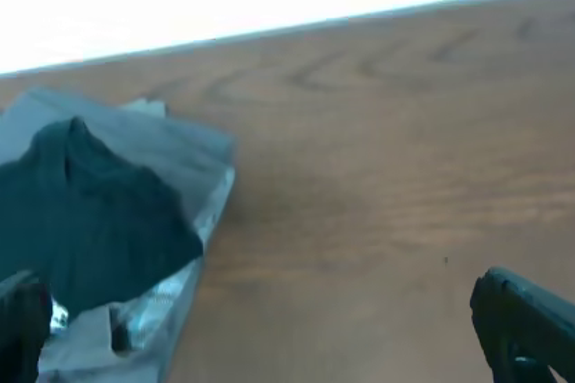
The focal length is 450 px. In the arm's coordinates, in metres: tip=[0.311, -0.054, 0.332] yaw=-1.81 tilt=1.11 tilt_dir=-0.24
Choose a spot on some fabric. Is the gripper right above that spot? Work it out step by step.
Fabric: at (71, 216)
Spot straight below the gripper: below the picture
Error right in the picture ≈ -0.159 m
Error up in the picture ≈ 0.140 m
Picture right, in the arm's axes = (cos(yaw), sin(yaw)) = (cos(-1.81), sin(-1.81)) = (-0.237, -0.972)
Picture up, in the arm's axes = (-sin(yaw), cos(yaw)) = (0.972, -0.237)
Move = error right × picture right + error up × picture up = -0.159 × (-0.237, -0.972) + 0.140 × (0.972, -0.237) = (0.174, 0.121) m
Target = tip + move = (0.311, -0.054) + (0.174, 0.121) = (0.485, 0.067) m
Length of the move = √(0.174² + 0.121²) = 0.212 m
Lined up (within 0.02 m)? 0.212 ≥ 0.02, so no
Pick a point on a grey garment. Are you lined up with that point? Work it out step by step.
Grey garment: at (184, 150)
Spot straight below the gripper: below the picture
Error right in the picture ≈ -0.081 m
Error up in the picture ≈ 0.241 m
Picture right, in the arm's axes = (cos(yaw), sin(yaw)) = (cos(-1.81), sin(-1.81)) = (-0.237, -0.972)
Picture up, in the arm's axes = (-sin(yaw), cos(yaw)) = (0.972, -0.237)
Move = error right × picture right + error up × picture up = -0.081 × (-0.237, -0.972) + 0.241 × (0.972, -0.237) = (0.253, 0.022) m
Target = tip + move = (0.311, -0.054) + (0.253, 0.022) = (0.564, -0.032) m
Length of the move = √(0.253² + 0.022²) = 0.254 m
Lined up (within 0.02 m)? 0.254 ≥ 0.02, so no
